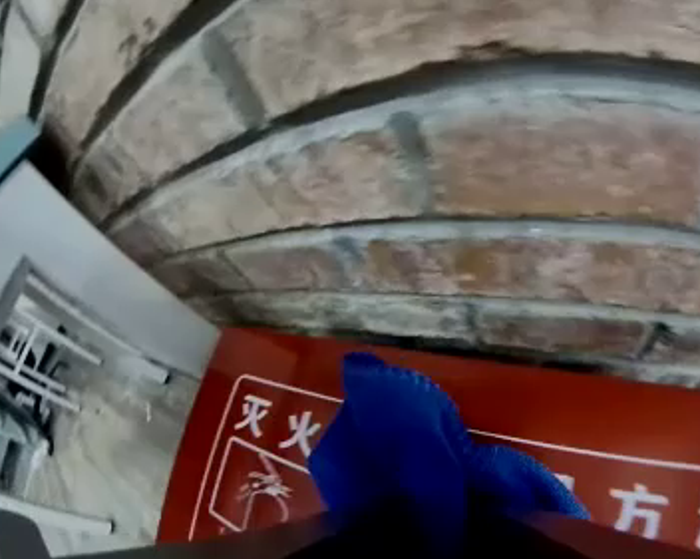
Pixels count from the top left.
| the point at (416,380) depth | 10.3 cm |
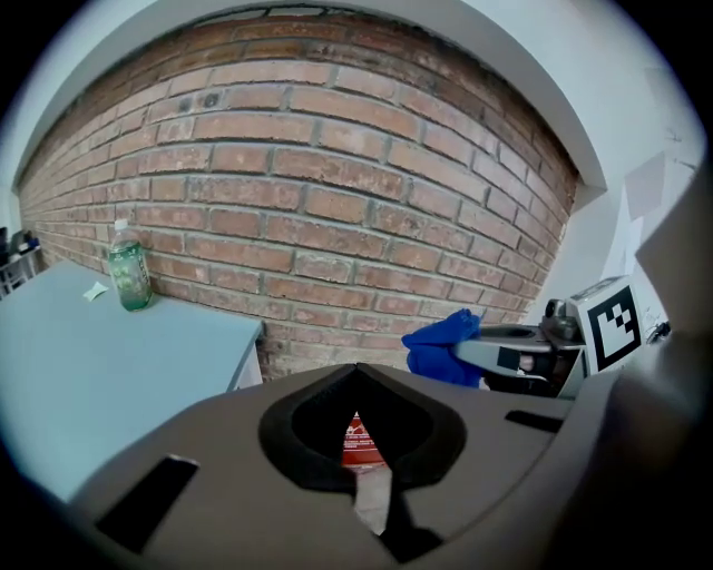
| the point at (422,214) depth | 30.3 cm |
